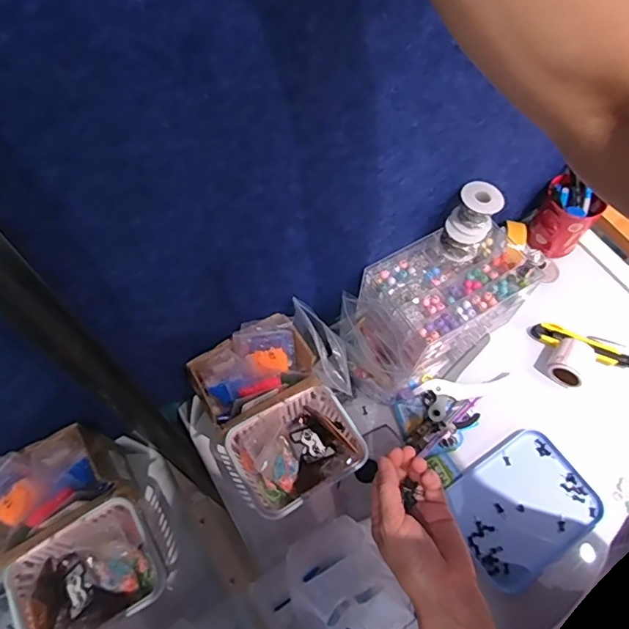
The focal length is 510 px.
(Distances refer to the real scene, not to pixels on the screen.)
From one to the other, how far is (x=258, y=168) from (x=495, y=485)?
0.544 metres

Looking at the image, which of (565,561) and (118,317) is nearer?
(118,317)

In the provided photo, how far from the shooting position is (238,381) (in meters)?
0.651

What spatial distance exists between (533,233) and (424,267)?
283 mm

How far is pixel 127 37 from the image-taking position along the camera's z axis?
0.294 metres

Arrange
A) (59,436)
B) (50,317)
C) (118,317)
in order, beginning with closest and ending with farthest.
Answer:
(50,317) → (118,317) → (59,436)

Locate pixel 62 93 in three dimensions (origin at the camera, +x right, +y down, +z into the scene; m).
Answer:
(-0.148, -0.130, 0.300)

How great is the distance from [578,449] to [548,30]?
636mm

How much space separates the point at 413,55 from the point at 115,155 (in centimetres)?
26.0

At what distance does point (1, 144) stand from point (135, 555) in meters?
0.496

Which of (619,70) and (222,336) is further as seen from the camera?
(222,336)

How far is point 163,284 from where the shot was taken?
1.646ft

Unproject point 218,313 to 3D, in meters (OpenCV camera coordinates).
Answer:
(-0.112, -0.001, 0.596)

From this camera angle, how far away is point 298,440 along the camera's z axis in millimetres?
680

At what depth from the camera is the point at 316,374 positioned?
26.42 inches

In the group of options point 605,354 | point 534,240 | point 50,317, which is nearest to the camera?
point 50,317

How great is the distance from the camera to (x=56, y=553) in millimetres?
624

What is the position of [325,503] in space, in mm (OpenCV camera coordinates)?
(15, 263, 710)

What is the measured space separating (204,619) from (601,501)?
0.543m

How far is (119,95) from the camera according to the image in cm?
32.0

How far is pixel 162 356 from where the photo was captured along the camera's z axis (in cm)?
60.6

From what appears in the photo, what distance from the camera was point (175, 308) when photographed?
21.51 inches

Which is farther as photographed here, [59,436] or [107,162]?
[59,436]
